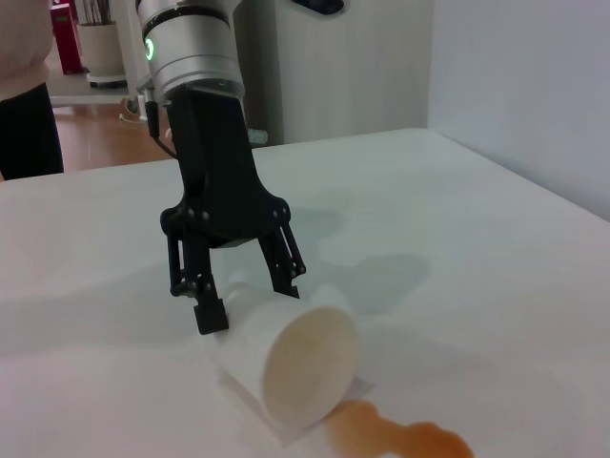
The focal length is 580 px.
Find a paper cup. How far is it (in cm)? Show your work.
Location: (289, 350)
Opposite edges: (216, 344), (351, 379)
Size in the image = sqrt((351 - 216)^2 + (379 - 344)^2) = 139 px
Actual size ≈ 8.0 cm
Distance = focal length * actual size / size in the image = 580 * 8.0 / 139 = 33.4 cm
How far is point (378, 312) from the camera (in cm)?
42.9
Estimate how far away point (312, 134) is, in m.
1.537
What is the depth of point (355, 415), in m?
0.337
